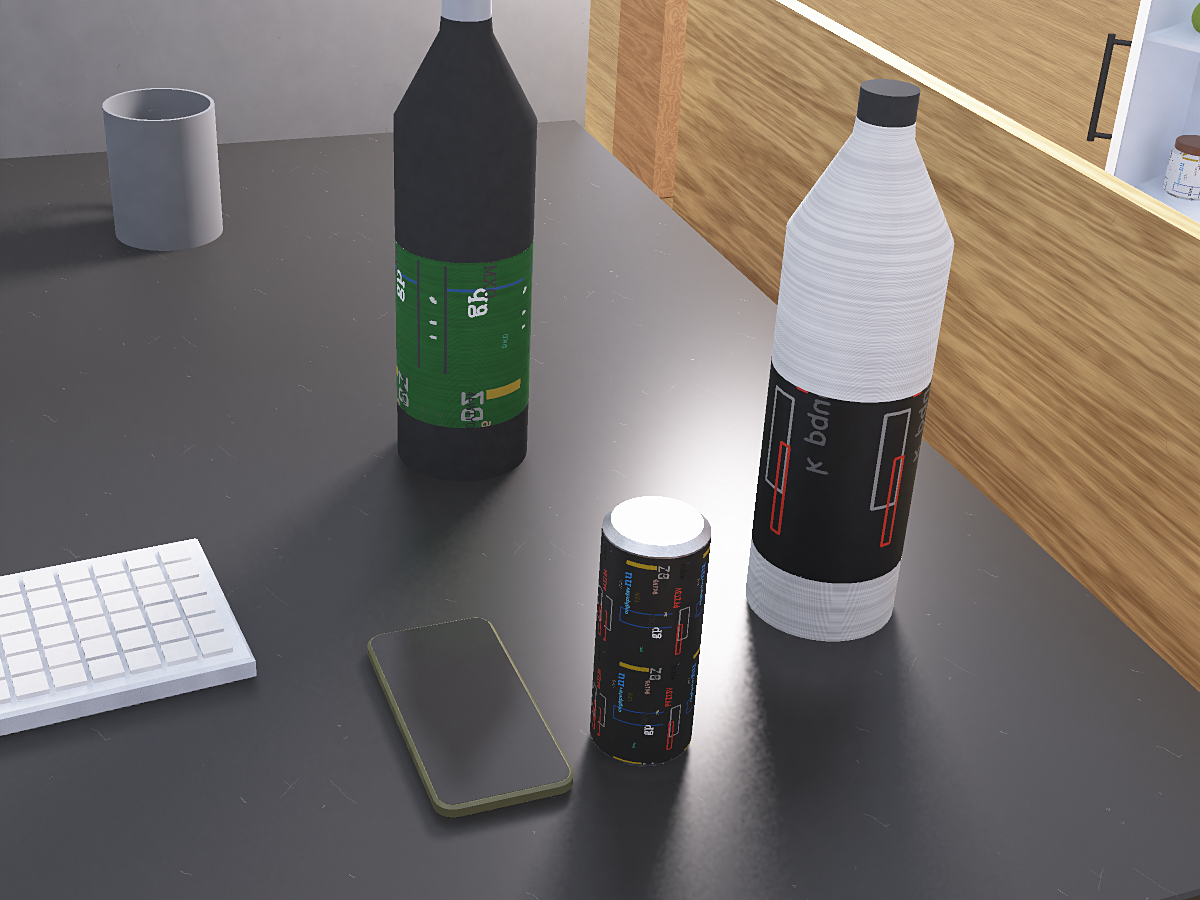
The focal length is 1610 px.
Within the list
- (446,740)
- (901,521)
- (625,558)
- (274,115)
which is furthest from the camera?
(274,115)

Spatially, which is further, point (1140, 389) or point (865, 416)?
point (1140, 389)

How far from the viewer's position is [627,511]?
78.1 centimetres

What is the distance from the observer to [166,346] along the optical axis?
3.981 feet

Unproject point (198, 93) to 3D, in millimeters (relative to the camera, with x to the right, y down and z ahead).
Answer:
(-346, -307, 1386)

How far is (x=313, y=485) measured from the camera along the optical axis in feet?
3.437

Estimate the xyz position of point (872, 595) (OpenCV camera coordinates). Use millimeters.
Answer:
(155, 83, 917)

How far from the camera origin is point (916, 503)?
1066mm

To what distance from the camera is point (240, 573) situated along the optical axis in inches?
37.61

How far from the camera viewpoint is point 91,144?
5.158ft

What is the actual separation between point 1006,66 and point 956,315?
3541 mm

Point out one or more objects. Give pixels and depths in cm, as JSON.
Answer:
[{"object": "bottle", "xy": [850, 379], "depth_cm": 84.3}]

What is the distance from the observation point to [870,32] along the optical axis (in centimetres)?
487.1

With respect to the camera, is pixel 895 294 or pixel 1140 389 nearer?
pixel 895 294

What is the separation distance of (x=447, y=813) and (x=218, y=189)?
77.6 centimetres

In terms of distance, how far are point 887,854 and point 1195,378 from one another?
0.456 meters

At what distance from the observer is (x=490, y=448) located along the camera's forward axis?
105.5cm

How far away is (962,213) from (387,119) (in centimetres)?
64.8
